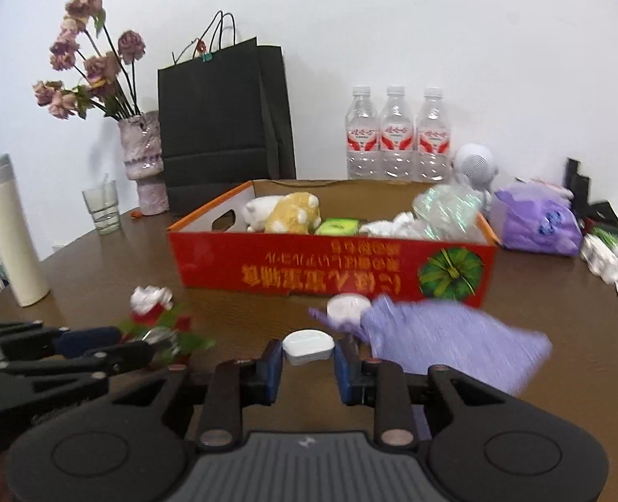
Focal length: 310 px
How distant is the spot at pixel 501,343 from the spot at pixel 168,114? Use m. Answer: 0.64
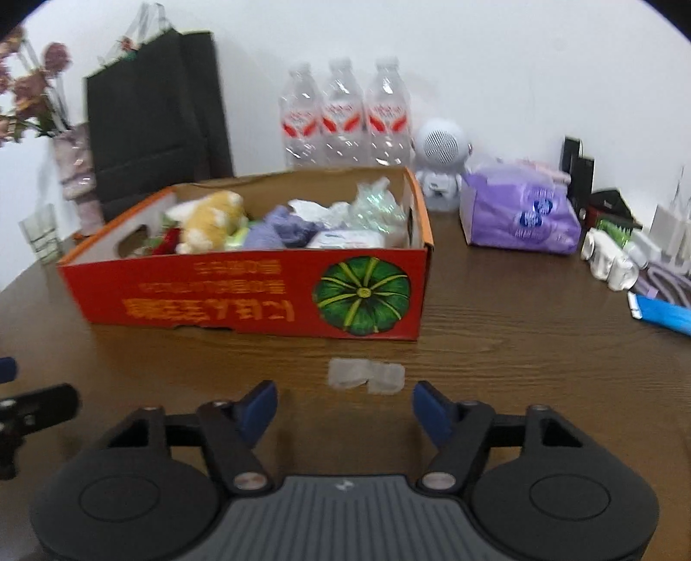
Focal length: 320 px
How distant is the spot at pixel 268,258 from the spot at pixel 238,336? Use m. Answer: 0.07
